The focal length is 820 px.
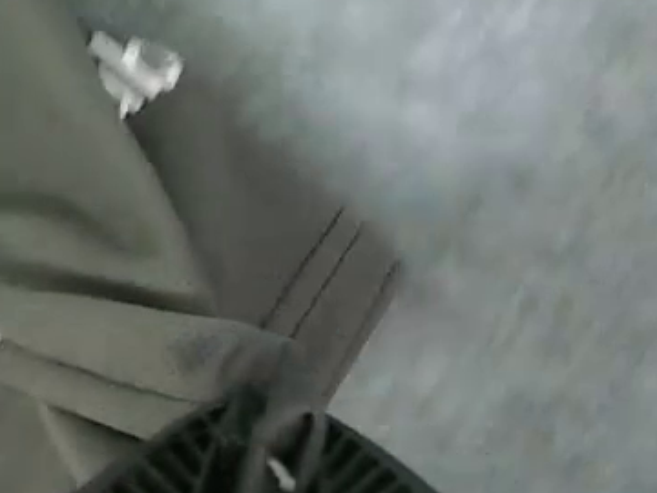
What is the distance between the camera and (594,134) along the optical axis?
0.240 m

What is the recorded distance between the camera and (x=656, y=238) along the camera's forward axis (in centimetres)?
24.7

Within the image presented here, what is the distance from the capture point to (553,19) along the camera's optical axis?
23.5 cm

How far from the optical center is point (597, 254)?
0.243 m

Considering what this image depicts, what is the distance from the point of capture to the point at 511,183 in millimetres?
235

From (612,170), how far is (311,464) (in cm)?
16.1

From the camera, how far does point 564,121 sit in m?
0.238

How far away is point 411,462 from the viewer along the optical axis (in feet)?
0.769

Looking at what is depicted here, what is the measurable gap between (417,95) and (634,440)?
12.4cm

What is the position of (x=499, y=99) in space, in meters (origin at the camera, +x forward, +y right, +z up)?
(0.233, 0.048, 0.041)

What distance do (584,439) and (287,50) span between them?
143mm

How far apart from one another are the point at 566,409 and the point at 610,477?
0.088 feet

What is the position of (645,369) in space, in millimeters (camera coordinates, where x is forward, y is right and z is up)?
(249, 96, -37)

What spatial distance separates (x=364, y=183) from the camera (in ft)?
0.742

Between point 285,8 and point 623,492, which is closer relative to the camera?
point 285,8

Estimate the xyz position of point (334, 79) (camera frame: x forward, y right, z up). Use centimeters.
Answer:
(22.3, 0.2, 4.5)

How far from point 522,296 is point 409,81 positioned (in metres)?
0.070

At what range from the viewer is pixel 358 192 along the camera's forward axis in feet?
0.742

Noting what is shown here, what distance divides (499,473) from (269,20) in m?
0.144
